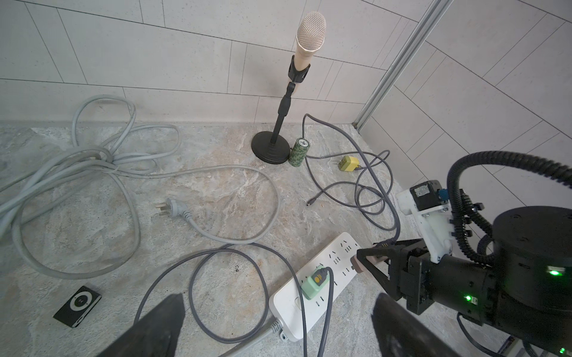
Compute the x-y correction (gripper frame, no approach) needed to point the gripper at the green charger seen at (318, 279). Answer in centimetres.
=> right 6.2 centimetres, down 16.2 centimetres
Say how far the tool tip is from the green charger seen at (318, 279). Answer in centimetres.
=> 22.6 centimetres
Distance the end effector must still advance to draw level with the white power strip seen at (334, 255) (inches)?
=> 9.3 inches
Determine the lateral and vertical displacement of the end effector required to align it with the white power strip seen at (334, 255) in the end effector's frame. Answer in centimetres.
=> right 11.4 centimetres, down 20.7 centimetres
